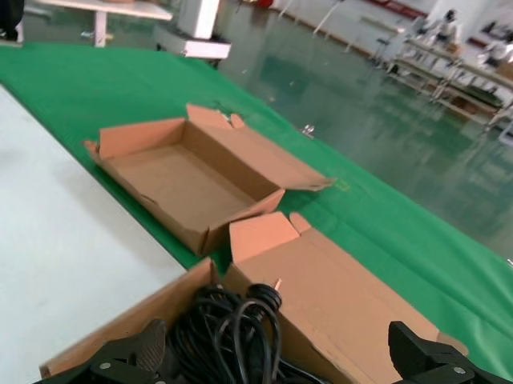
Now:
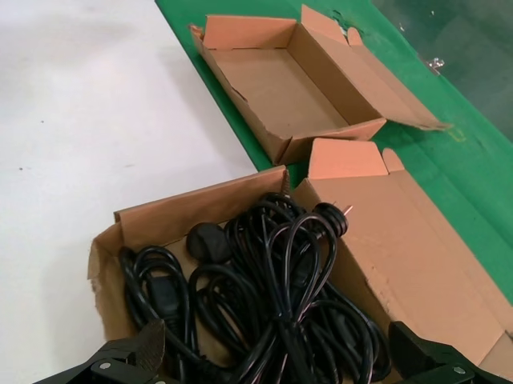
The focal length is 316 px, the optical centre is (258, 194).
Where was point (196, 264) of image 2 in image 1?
out of view
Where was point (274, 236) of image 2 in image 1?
[219, 332]
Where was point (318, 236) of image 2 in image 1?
[259, 318]
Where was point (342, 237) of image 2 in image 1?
[279, 310]
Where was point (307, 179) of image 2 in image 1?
[233, 264]
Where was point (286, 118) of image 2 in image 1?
[197, 208]
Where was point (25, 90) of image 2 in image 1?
out of view
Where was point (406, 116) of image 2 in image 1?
[299, 180]
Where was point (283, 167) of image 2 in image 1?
[208, 259]
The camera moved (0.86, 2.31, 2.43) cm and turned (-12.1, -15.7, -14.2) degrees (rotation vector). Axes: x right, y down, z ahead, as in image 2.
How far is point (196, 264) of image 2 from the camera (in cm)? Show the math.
In image 1: out of view, so can't triangulate
Depth ≈ 29.4 cm
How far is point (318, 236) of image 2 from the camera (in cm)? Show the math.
In image 1: (259, 318)
Lens distortion: small
Corrected for the turn = (259, 318) rotated by (12.1, 15.7, 14.2) degrees = (323, 256)
Shift in y = 256 − 236 = 20 px
Pixels from centre = 256 − 194 = 62 px
Depth = (focal length × move down − pixels from centre × move ahead) / shift = (316 × 2.31 − 62 × 2.43) / 20 = (729.96 − 150.66) / 20 = 579.3 / 20 = 29.0 cm
